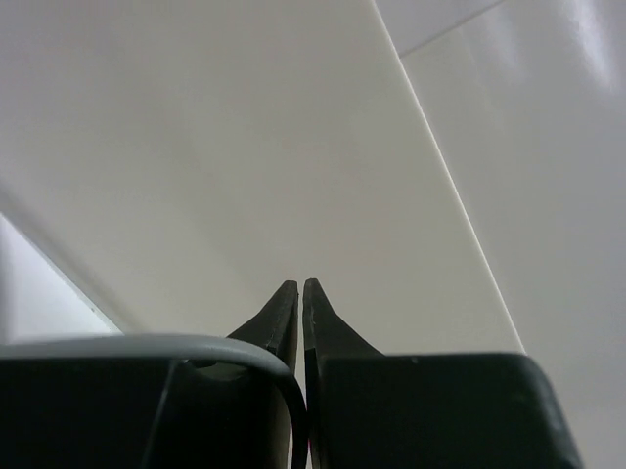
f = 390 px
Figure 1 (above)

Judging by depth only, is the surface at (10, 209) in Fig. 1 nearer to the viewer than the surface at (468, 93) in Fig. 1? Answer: no
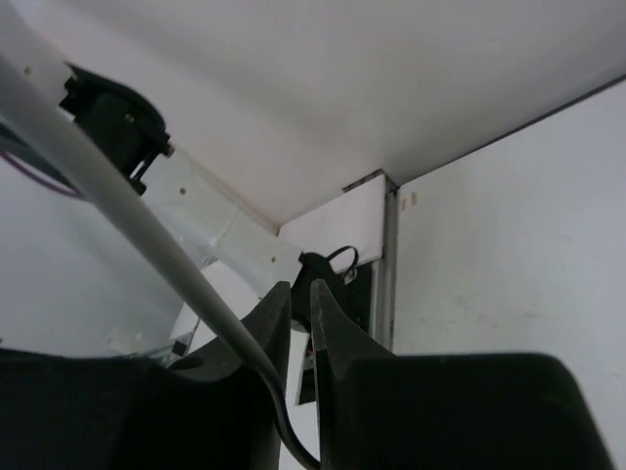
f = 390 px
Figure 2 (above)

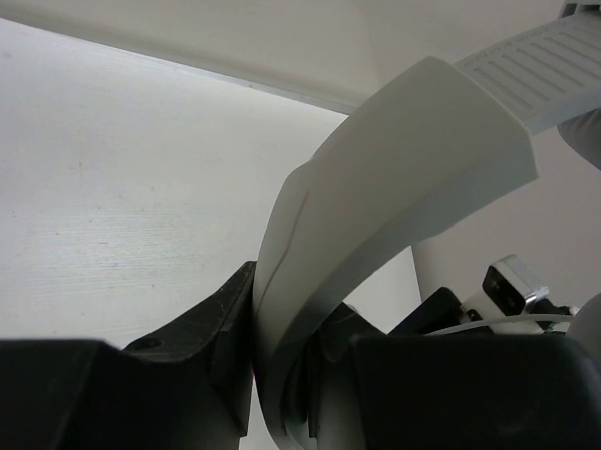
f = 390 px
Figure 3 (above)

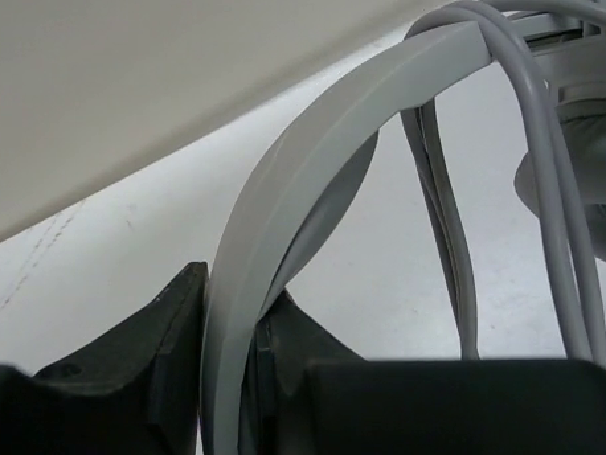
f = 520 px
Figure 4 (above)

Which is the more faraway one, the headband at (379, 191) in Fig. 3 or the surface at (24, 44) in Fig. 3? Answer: the surface at (24, 44) in Fig. 3
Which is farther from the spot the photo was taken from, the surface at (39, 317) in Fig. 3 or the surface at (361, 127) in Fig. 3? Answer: the surface at (39, 317) in Fig. 3
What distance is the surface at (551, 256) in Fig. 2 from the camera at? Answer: 398 mm
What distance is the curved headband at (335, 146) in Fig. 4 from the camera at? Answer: 95 mm
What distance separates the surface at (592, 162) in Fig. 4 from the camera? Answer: 142 mm
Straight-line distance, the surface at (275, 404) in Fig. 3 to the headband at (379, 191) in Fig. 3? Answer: 60 mm
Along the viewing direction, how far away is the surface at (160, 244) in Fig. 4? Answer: 591 mm
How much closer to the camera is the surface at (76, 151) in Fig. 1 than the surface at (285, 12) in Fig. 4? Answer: 87 mm
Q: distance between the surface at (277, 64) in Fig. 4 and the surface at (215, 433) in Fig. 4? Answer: 580 mm
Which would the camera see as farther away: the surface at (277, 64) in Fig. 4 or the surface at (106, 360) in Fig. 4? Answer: the surface at (277, 64) in Fig. 4
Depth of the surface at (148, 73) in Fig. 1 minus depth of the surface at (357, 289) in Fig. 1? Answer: -126 mm
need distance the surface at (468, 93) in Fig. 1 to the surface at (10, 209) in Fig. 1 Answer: 607 mm
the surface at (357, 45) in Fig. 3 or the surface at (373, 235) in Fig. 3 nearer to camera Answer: the surface at (373, 235) in Fig. 3
